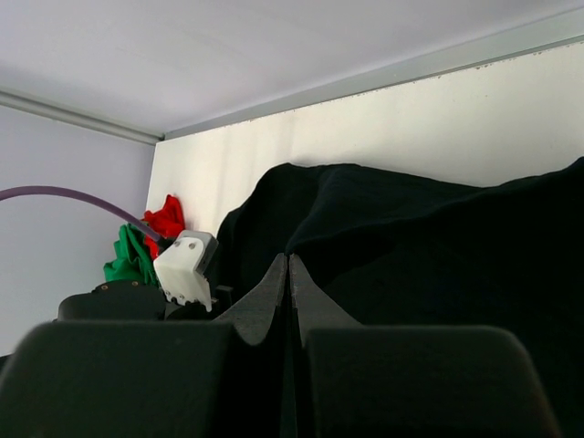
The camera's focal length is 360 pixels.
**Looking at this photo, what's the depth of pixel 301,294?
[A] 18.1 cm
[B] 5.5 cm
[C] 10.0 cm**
[C] 10.0 cm

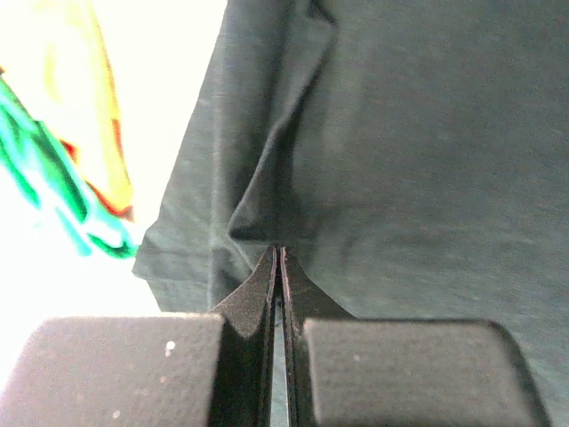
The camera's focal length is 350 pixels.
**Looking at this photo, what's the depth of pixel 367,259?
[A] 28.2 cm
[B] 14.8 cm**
[B] 14.8 cm

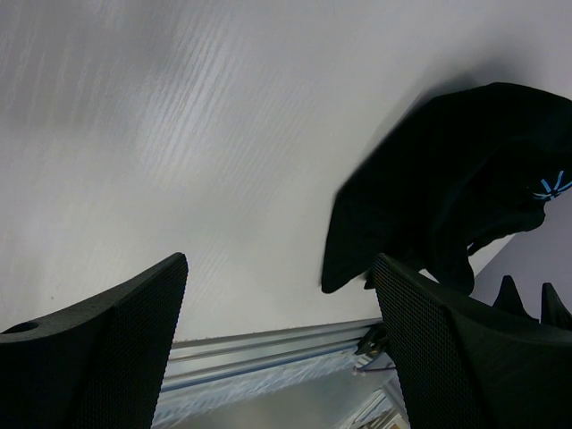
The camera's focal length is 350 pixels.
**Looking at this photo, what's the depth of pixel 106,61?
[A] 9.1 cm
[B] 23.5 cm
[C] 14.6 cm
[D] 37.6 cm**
[C] 14.6 cm

